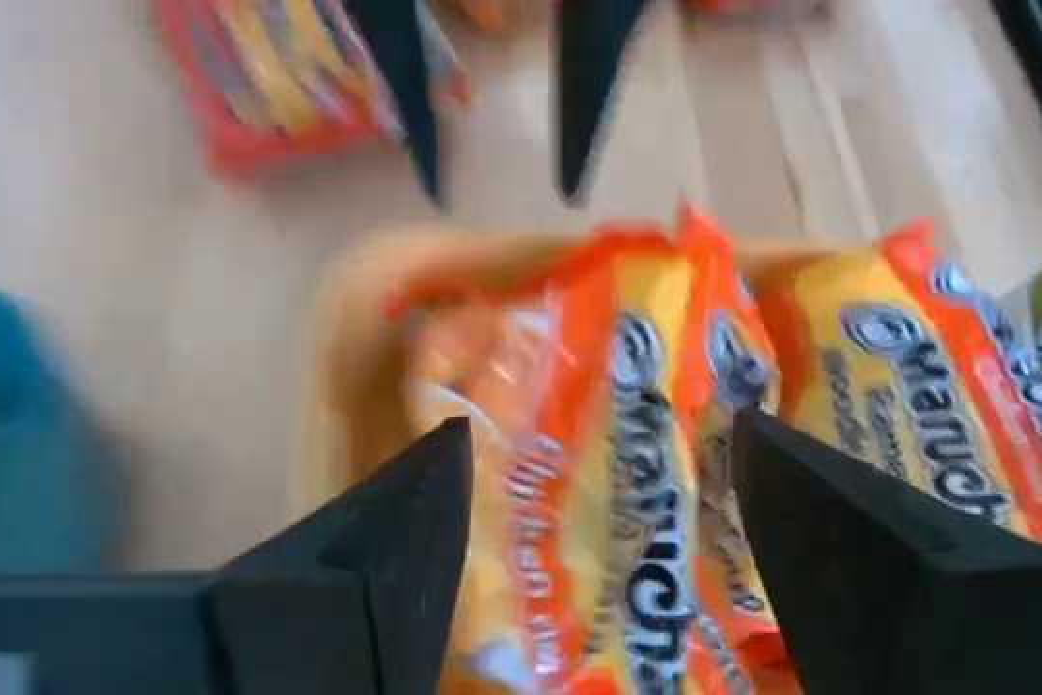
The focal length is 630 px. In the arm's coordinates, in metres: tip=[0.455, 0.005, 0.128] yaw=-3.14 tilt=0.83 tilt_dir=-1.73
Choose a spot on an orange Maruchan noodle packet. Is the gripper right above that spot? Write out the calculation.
Orange Maruchan noodle packet: at (915, 389)
Spot straight below the gripper: (533, 519)
Gap right in the image ≈ 0.113 m
Gap up in the image ≈ 0.040 m
Image right, in the arm's axes = (cos(yaw), sin(yaw)) = (cos(-3.14), sin(-3.14)) = (-1.000, -0.002)
Image up, in the arm's axes = (-sin(yaw), cos(yaw)) = (0.002, -1.000)
Move = gap right × image right + gap up × image up = 0.113 × (-1.000, -0.002) + 0.040 × (0.002, -1.000) = (-0.113, -0.040) m
New position = tip + move = (0.455, 0.005) + (-0.113, -0.040) = (0.342, -0.035) m
Length of the move = √((-0.113)² + (-0.040)²) = 0.120 m
Lined up (within 0.02 m)? 0.120 ≥ 0.02, so no
